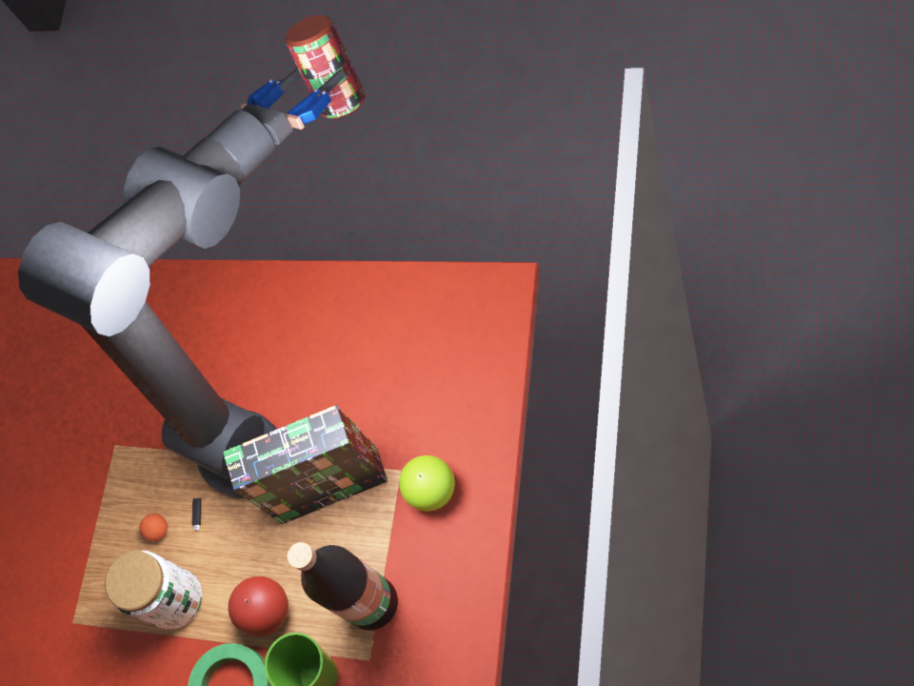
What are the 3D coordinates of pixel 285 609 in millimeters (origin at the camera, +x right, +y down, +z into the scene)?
(-233, 361, 1866)

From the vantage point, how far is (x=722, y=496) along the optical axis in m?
2.717

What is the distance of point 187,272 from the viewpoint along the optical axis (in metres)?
2.144

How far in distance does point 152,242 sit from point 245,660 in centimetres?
62.9

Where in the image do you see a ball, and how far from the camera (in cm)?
[153, 527], 195.8 cm

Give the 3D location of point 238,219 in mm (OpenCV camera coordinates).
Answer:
(-509, -287, 3202)

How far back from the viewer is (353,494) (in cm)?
194.1

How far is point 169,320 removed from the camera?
2120 mm

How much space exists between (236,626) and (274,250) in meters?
1.428

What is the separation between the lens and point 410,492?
1864mm

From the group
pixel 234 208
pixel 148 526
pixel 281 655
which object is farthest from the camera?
pixel 148 526

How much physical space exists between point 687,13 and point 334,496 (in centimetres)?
169.2

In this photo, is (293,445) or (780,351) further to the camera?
(780,351)

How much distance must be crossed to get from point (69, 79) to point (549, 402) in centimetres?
153.2

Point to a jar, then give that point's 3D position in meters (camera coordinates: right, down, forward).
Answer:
(153,590), at (-0.400, 0.326, 1.812)

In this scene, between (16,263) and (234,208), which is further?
(16,263)

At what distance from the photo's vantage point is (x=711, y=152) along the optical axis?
2.991 meters

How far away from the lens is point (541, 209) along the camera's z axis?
119.50 inches

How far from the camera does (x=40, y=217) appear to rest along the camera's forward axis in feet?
10.930
